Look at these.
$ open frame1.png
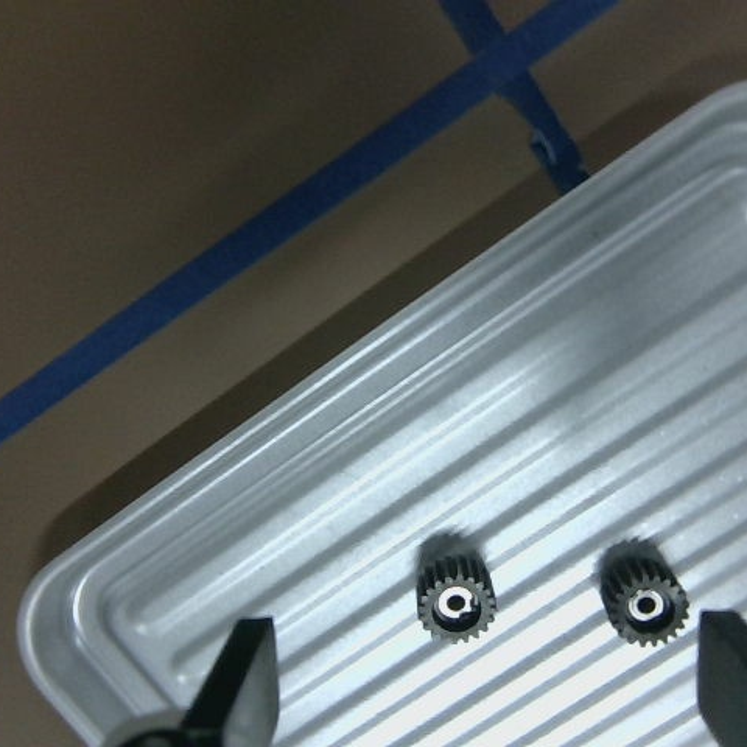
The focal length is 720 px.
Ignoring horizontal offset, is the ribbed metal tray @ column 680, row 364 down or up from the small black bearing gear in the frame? up
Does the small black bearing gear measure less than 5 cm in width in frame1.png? yes
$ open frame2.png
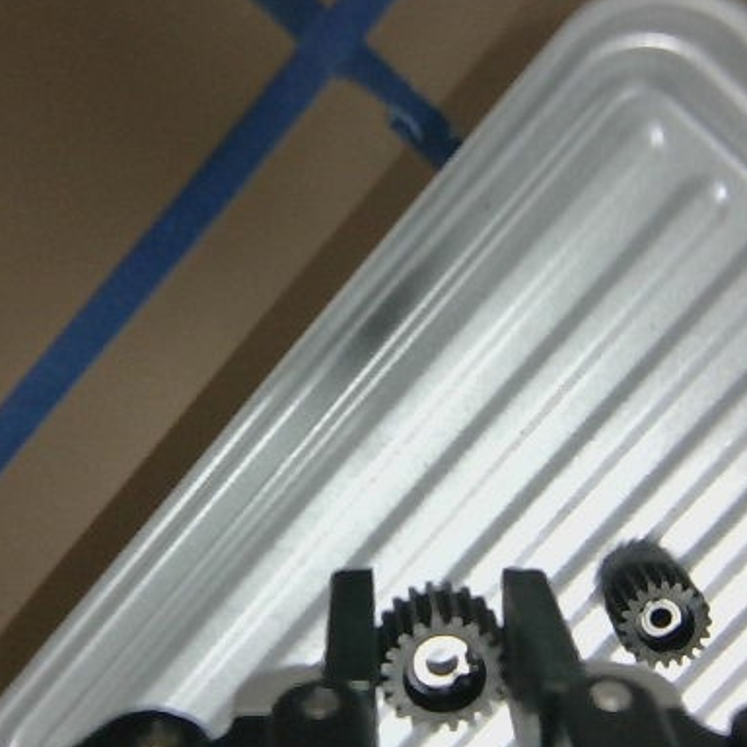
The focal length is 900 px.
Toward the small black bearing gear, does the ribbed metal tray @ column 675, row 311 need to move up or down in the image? down
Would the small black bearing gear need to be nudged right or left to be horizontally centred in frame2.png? left
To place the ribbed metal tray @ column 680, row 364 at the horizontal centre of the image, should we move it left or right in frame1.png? left
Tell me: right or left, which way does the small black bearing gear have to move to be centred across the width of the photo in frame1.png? left
